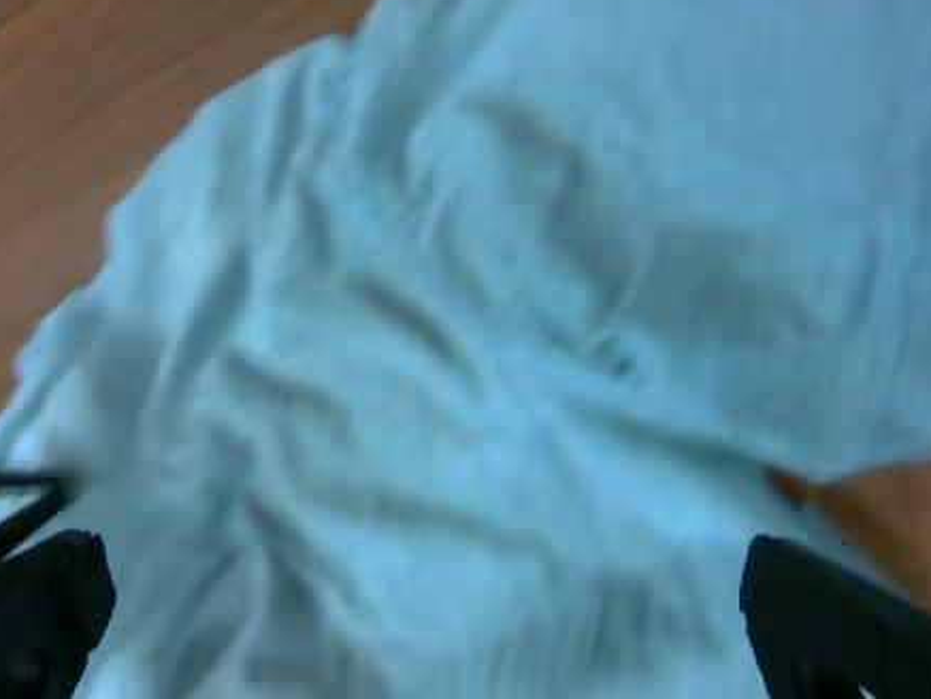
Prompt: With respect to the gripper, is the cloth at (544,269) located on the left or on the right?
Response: Right, judging by the image.

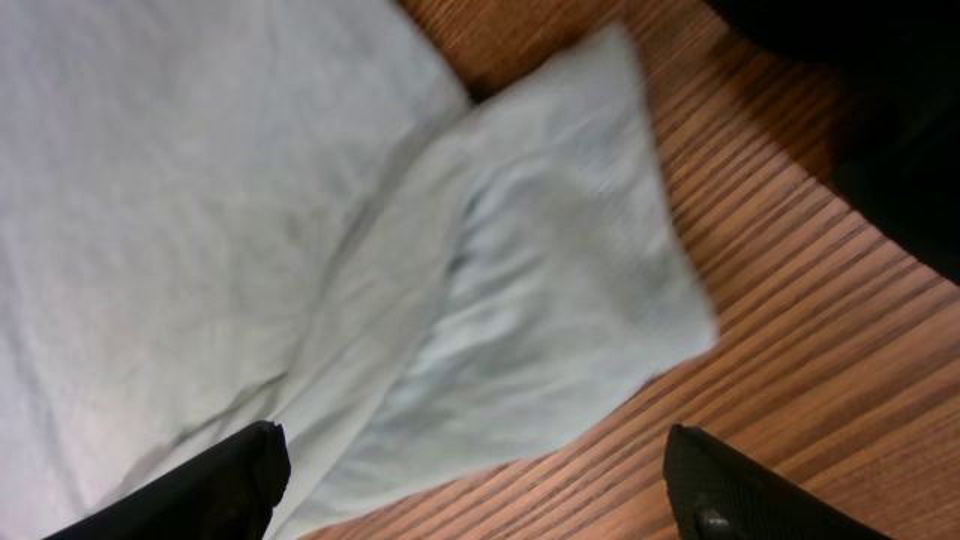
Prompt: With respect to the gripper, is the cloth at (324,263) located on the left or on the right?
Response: Left, judging by the image.

